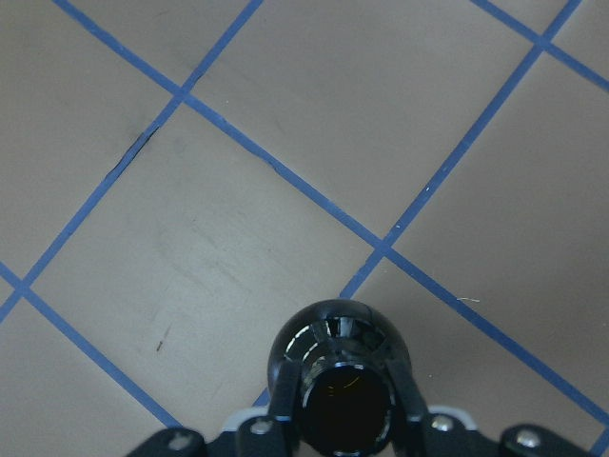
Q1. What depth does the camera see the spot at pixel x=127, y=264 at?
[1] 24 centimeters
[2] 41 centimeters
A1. 2

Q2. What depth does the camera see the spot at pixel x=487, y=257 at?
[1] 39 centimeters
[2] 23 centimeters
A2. 1

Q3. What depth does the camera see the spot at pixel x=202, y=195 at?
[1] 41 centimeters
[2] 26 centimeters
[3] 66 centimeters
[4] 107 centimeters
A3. 1

